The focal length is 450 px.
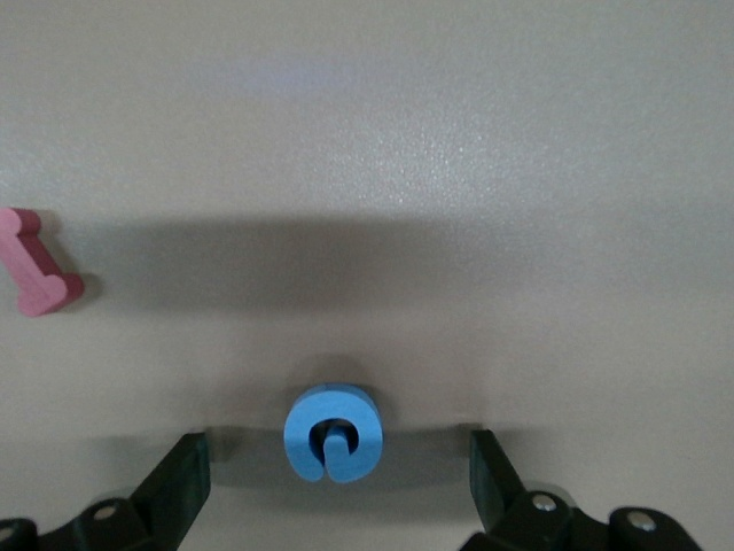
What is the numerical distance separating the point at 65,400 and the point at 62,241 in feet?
0.171

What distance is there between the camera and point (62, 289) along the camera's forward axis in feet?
0.433

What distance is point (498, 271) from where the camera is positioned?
140mm

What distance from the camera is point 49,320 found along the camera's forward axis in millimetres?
141

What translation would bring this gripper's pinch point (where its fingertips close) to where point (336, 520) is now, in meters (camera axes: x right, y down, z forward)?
(0.000, 0.024, -0.012)

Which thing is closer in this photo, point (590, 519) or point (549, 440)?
point (590, 519)

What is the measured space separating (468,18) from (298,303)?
99mm

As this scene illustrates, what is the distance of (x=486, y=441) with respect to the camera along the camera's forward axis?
0.138 m

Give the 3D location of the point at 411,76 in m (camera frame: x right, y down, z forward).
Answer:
(0.012, -0.060, 0.131)

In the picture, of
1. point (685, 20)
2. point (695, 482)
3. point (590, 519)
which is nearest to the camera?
point (590, 519)

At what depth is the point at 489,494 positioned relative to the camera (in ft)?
0.409

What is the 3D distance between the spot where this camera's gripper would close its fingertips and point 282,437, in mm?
25

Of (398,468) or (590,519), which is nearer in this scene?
(590,519)

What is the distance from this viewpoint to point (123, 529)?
3.81 inches

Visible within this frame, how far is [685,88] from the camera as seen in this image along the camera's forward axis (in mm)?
132

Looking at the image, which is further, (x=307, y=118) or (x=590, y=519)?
(x=307, y=118)

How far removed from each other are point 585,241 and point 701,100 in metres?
0.054

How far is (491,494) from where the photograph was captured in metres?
0.122

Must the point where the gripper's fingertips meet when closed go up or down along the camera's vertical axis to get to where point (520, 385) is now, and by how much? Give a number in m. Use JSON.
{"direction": "up", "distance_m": 0.024}

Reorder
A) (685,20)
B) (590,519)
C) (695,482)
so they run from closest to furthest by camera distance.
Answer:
(590,519)
(685,20)
(695,482)

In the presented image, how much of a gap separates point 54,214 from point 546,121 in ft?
0.504

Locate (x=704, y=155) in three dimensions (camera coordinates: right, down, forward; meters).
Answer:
(0.103, -0.037, 0.135)

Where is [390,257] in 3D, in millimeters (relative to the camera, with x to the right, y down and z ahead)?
(7, -6, 139)

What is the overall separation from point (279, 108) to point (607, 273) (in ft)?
0.374

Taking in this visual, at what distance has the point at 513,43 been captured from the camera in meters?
0.130

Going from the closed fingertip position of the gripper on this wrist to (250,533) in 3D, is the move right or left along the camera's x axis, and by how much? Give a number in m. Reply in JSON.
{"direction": "left", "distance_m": 0.030}
